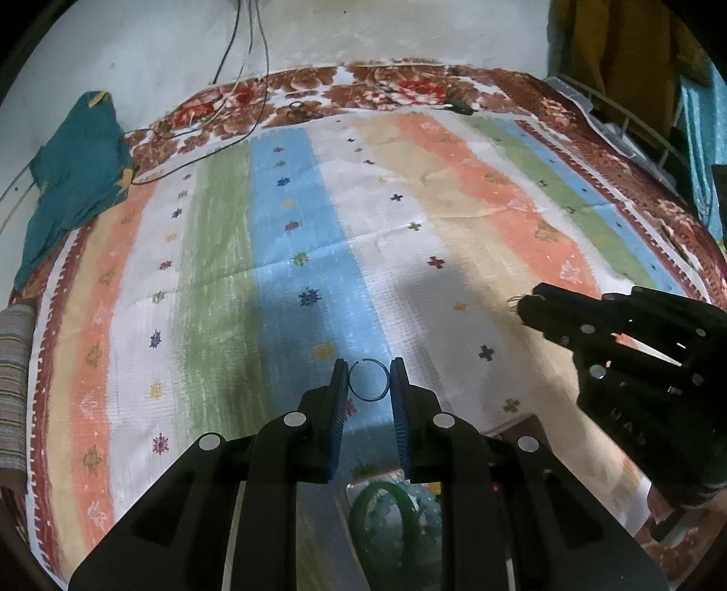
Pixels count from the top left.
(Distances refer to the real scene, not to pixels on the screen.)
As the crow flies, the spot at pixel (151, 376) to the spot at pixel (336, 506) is 223 millimetres.
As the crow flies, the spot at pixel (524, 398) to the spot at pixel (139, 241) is 555 millimetres.
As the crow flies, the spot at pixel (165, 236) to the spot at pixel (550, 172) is 735 millimetres.
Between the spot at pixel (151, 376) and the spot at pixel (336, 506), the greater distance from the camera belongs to the spot at pixel (151, 376).
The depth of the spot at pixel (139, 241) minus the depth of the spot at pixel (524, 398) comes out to 114 millimetres.
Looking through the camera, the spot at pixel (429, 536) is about 154 millimetres away.
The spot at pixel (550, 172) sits 462 millimetres from the camera.
